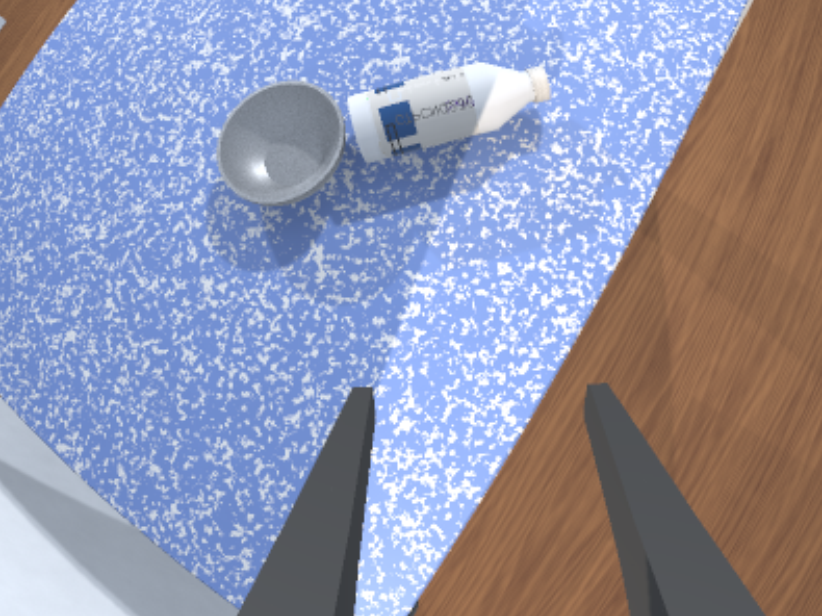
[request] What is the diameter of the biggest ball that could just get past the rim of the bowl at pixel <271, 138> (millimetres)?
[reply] About 108 millimetres.
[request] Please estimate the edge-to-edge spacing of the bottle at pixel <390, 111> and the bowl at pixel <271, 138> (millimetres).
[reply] About 9 millimetres.
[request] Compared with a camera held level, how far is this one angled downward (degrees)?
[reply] About 76 degrees.
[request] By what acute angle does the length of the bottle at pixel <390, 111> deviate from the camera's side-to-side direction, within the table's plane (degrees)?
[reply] About 13 degrees.
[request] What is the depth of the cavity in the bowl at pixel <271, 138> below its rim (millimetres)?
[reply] About 39 millimetres.
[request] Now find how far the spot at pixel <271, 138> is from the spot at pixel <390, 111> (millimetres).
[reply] About 131 millimetres.
